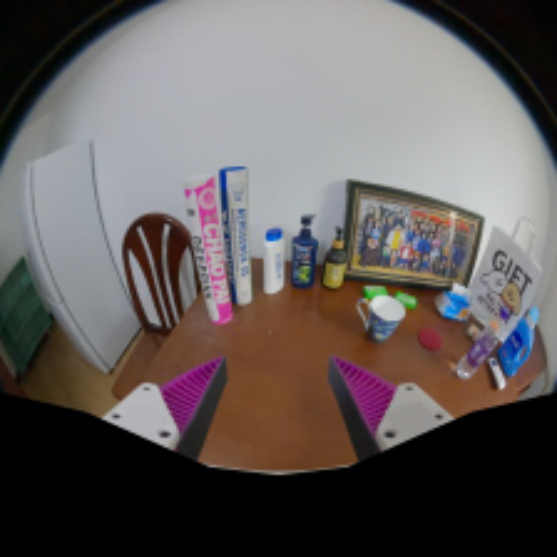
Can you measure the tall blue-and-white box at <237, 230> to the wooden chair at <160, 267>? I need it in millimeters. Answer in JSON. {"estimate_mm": 530}
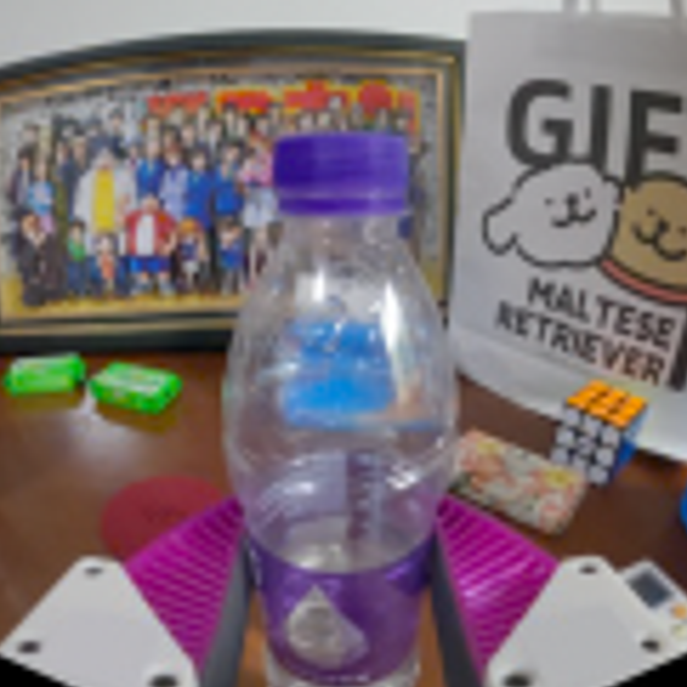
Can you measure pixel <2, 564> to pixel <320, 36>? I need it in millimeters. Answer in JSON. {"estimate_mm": 551}
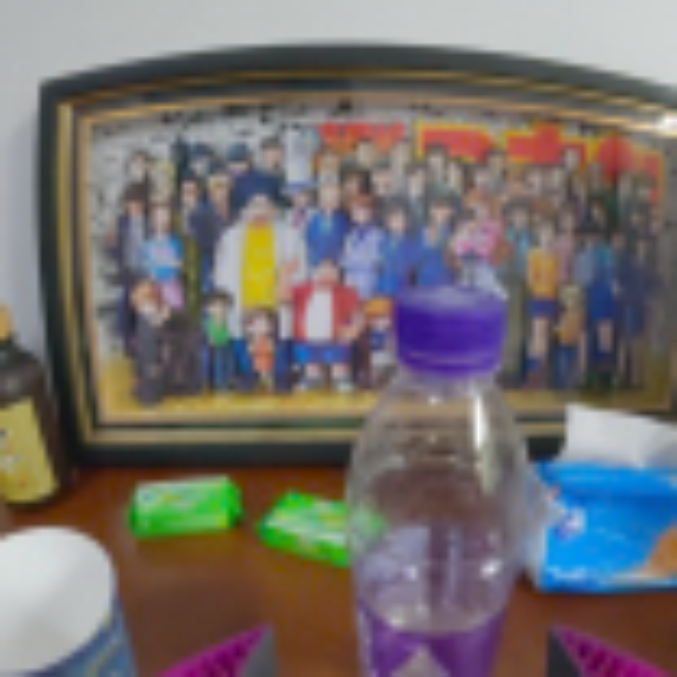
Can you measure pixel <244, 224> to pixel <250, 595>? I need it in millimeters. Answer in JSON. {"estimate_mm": 280}
